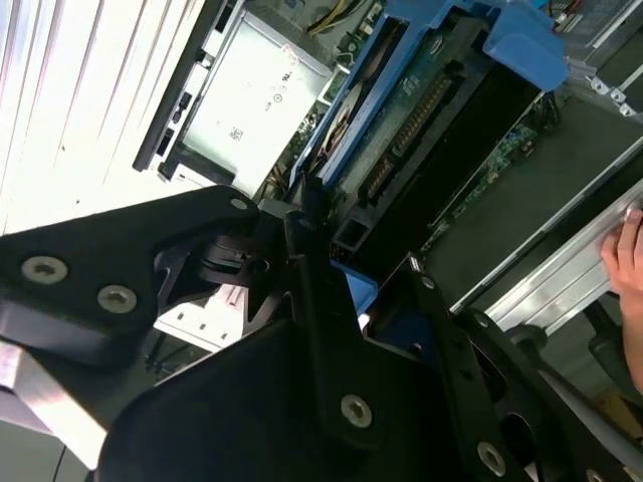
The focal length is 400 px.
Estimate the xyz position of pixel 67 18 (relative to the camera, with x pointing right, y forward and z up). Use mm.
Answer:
(-277, 433, 243)

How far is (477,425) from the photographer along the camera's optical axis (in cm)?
7.4

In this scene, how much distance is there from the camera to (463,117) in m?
0.100

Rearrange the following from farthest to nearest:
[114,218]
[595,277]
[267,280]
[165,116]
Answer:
[595,277] > [165,116] > [267,280] > [114,218]

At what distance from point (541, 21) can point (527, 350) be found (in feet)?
2.162

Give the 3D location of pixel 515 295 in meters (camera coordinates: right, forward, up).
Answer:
(0.306, 0.619, -0.088)

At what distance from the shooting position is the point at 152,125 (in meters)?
0.316

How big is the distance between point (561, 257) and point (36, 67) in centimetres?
73.2

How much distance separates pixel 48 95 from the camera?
0.477 metres

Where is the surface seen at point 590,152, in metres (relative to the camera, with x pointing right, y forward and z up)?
(0.250, 0.364, 0.080)

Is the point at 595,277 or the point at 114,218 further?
the point at 595,277

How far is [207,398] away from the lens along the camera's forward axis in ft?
0.204

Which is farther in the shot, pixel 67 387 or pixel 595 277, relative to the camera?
pixel 595 277

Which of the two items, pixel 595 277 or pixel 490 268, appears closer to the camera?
pixel 490 268

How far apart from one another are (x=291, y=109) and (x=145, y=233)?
0.259 metres

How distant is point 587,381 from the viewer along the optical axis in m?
2.007

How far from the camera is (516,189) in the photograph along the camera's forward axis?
44.0 cm

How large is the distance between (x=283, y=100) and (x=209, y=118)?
0.207ft

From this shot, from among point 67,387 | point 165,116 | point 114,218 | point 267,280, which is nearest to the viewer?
point 67,387

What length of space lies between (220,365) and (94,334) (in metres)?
0.020

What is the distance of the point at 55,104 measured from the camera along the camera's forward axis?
1.584ft

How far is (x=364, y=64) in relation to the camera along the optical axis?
0.172 meters
